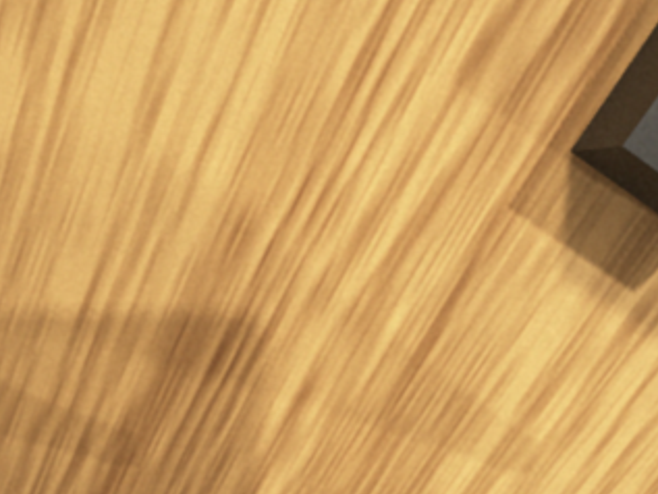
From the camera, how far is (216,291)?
11.4 centimetres

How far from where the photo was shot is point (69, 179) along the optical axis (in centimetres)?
11.4

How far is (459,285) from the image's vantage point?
10.8 centimetres

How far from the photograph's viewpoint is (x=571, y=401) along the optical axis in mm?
108

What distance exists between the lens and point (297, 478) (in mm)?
118

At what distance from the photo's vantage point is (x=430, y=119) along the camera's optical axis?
0.343 ft

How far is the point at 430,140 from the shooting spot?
105mm

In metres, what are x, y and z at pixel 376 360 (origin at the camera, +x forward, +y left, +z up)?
(0.112, -0.011, -0.025)

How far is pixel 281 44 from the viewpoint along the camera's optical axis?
106mm

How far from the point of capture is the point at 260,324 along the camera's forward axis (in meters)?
0.114
